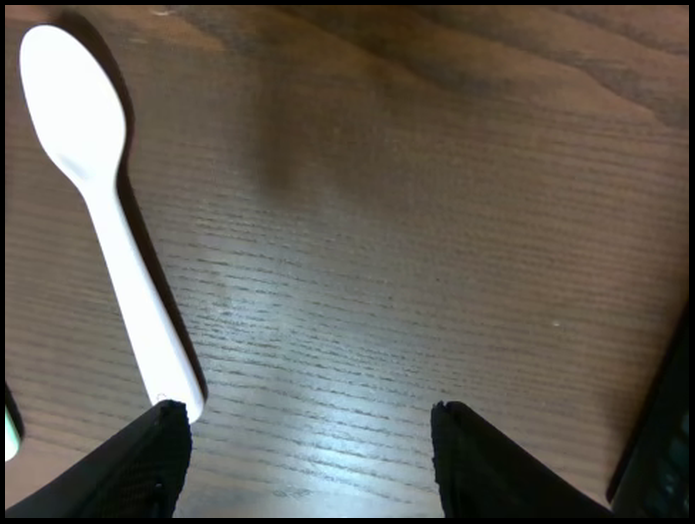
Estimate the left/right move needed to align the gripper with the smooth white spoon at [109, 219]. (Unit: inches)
left 2.9 inches

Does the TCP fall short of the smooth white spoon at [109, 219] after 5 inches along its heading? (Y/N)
N

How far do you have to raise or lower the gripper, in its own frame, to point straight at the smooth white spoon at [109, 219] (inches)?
up 0.4 inches

